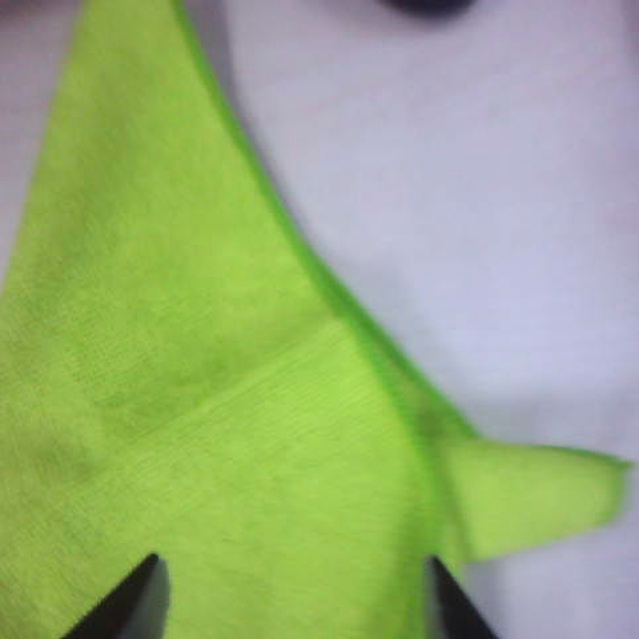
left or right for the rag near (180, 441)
left
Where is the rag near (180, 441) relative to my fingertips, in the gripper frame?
0.042 m to the left, 0.039 m down, 0.075 m forward
